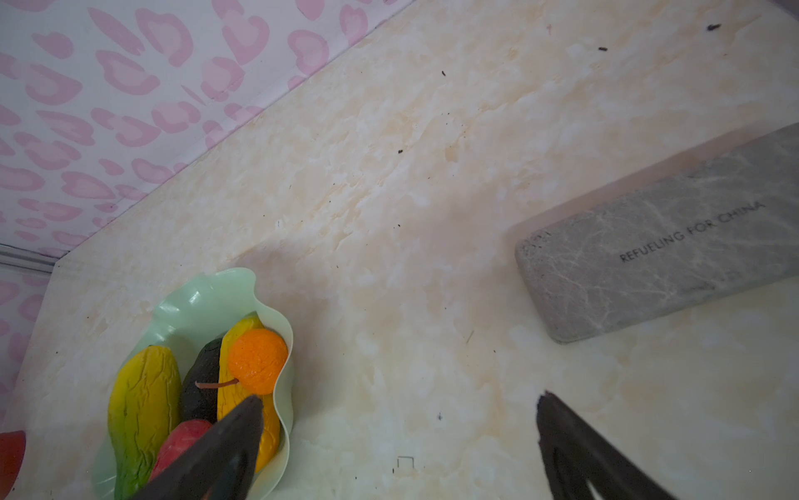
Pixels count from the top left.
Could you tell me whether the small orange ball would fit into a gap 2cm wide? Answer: no
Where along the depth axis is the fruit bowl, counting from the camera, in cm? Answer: 29.0
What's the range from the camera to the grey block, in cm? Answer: 15.0
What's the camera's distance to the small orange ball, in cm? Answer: 22.2
